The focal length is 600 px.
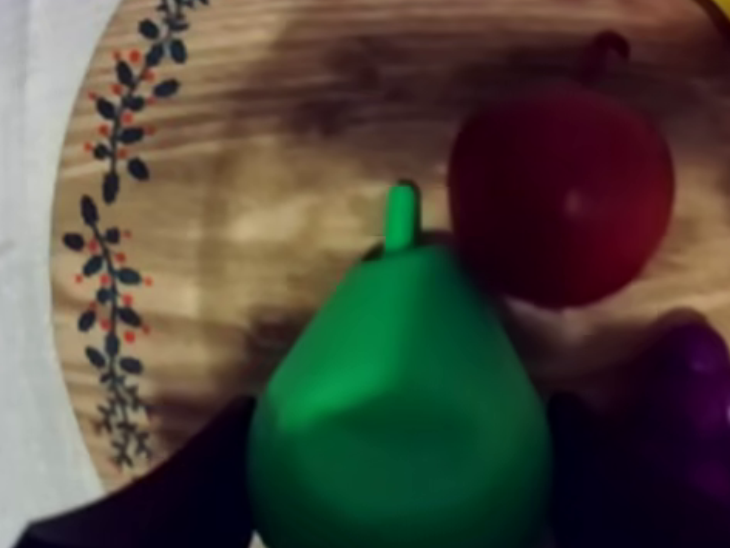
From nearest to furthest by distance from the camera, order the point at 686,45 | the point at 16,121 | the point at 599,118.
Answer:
the point at 599,118 → the point at 686,45 → the point at 16,121

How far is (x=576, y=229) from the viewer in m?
0.103

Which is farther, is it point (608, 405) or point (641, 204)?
point (608, 405)

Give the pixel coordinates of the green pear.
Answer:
(395, 422)

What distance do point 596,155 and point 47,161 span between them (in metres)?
0.150

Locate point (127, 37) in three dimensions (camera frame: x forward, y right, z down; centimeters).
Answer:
(14.5, -6.6, -6.3)

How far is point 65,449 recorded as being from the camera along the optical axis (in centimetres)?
17.0

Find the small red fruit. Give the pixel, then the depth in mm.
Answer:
[557, 192], 102 mm

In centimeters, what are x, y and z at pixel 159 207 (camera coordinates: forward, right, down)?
(14.9, -5.4, -1.7)

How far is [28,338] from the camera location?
16.8 cm

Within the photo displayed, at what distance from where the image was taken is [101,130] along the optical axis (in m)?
0.148

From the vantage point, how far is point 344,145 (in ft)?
0.477

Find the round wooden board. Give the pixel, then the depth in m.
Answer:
(201,192), 0.149 m

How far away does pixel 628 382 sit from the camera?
0.139 m

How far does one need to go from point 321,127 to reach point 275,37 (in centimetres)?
2.7

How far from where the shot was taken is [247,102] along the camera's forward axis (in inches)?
5.73

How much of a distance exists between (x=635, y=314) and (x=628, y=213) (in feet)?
0.150

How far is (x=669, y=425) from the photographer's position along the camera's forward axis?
0.375 feet

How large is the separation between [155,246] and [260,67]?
0.053 m

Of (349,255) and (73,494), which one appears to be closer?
(349,255)
